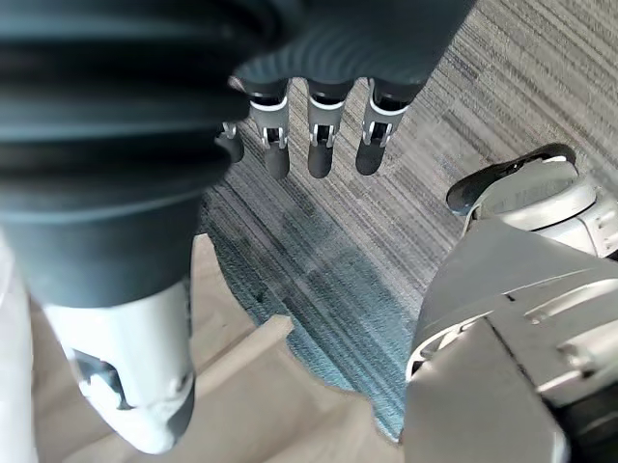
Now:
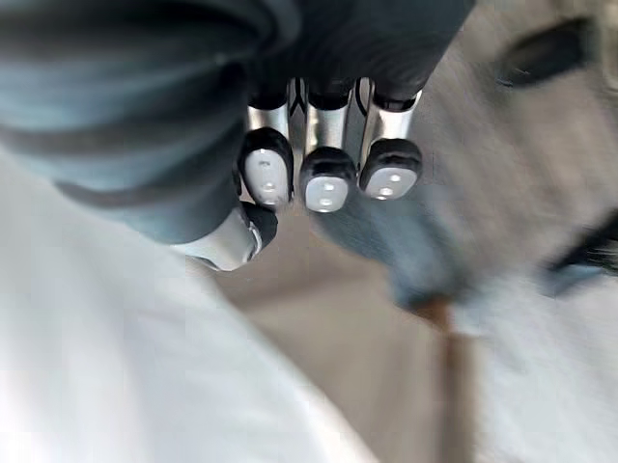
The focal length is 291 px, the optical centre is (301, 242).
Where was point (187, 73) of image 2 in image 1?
on the gripper
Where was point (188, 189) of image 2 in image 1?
on the gripper
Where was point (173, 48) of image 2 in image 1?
on the gripper
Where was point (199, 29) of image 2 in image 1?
on the gripper
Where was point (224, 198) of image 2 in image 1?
on the gripper
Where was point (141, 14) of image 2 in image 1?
on the gripper
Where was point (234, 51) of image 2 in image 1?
on the gripper
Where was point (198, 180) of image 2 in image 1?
on the gripper
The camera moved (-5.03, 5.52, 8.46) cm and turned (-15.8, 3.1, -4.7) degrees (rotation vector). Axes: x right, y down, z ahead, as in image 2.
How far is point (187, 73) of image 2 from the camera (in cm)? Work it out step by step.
Match in image 1: it moves with the camera, so can't triangulate
Depth ≈ 4.5 cm
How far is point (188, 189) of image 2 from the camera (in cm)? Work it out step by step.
Match in image 1: it moves with the camera, so can't triangulate
Depth ≈ 6.3 cm
